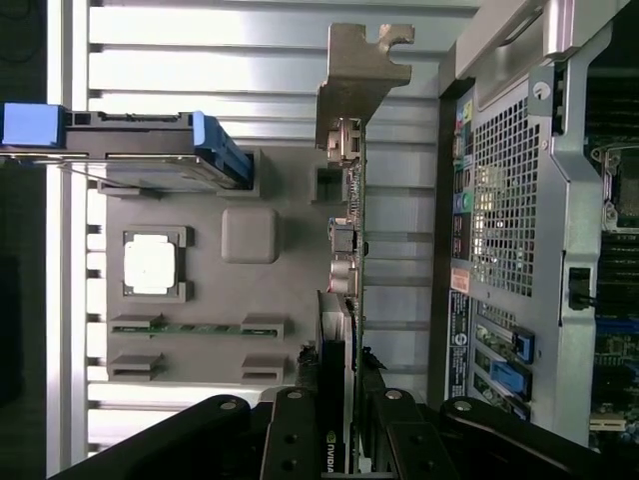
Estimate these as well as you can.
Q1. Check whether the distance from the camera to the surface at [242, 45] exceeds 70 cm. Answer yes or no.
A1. No

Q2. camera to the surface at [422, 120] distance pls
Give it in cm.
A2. 34.6

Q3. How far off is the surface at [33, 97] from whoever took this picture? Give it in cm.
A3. 119.1

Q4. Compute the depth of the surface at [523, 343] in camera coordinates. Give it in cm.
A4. 21.1

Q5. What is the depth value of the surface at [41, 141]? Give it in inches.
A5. 7.4

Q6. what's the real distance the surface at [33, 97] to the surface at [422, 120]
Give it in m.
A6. 1.328

